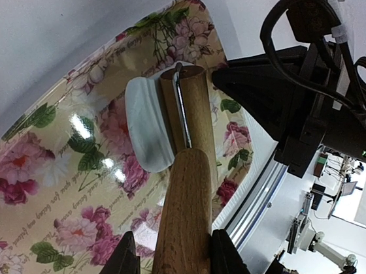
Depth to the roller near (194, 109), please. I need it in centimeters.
About 13.8 cm from the camera.
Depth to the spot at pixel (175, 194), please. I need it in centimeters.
About 10.7 cm from the camera.
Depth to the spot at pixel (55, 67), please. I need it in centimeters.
About 10.3 cm from the camera.
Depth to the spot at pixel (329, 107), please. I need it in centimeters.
About 11.7 cm from the camera.
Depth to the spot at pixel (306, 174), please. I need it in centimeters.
About 63.1 cm from the camera.
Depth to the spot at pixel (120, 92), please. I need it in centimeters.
About 13.4 cm from the camera.
